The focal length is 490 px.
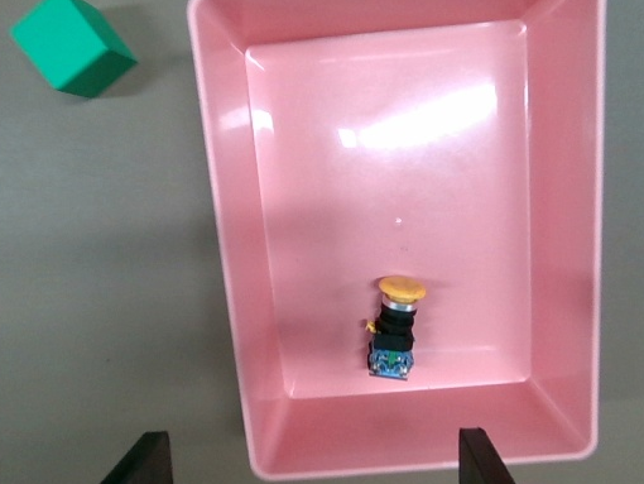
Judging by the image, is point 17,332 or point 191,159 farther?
point 17,332

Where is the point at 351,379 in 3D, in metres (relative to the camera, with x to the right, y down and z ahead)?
(0.027, 0.123, 0.431)

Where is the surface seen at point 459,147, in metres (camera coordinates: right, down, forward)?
(0.110, -0.076, 0.389)

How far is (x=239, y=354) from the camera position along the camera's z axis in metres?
0.325

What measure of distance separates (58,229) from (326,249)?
0.228 metres

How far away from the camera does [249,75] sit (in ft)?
1.280

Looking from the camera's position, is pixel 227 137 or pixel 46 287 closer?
pixel 227 137

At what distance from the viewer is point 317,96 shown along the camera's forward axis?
38.9cm

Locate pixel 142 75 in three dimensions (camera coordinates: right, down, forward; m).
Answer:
(-0.142, -0.132, 0.399)

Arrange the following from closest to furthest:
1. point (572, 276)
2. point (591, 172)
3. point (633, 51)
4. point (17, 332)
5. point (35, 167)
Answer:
point (591, 172), point (572, 276), point (633, 51), point (35, 167), point (17, 332)

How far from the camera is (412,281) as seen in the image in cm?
40.1

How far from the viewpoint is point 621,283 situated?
1.308 feet

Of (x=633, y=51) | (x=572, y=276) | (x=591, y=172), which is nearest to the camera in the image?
(x=591, y=172)

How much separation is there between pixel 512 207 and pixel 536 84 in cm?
9.7

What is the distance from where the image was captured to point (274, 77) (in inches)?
15.33

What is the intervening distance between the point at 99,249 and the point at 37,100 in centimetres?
12.8

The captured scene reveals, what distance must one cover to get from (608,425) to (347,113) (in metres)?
0.360

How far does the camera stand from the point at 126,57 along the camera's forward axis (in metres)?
0.380

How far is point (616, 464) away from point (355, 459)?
0.860ft

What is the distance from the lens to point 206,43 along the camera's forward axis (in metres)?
0.311

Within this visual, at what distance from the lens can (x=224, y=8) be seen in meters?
0.303

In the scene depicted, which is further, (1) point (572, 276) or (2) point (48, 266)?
(2) point (48, 266)

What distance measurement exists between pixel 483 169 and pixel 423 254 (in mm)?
84
